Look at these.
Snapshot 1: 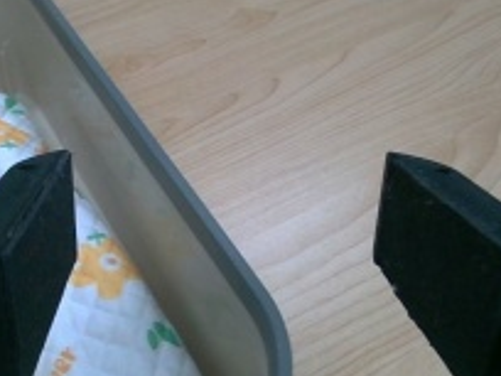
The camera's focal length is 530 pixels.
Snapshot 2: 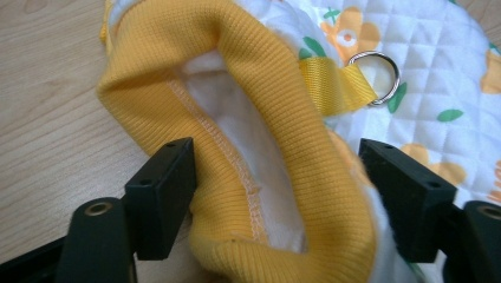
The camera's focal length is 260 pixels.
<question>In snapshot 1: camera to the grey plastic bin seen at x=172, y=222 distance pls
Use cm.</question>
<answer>~19.9 centimetres</answer>
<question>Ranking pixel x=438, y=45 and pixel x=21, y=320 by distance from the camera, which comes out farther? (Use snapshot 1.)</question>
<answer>pixel x=438, y=45</answer>
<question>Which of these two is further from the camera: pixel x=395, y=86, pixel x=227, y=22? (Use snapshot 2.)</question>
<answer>pixel x=395, y=86</answer>
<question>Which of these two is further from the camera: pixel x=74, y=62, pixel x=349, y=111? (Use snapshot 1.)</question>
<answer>pixel x=349, y=111</answer>
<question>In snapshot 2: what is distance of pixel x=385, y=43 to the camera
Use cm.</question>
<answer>~11.6 centimetres</answer>
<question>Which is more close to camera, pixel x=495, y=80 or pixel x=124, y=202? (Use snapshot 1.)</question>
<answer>pixel x=124, y=202</answer>
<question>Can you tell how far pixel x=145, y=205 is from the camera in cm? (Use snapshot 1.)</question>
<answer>~21.6 centimetres</answer>
